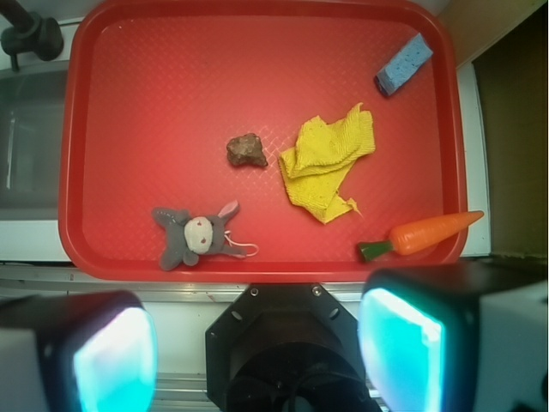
**depth of pixel <377, 209>**
29.1 centimeters

**Pixel <73, 137> — depth?**
27.9 centimeters

**distance camera pixel <355, 96>**
29.6 centimeters

**distance camera pixel <200, 161>**
28.8 centimeters

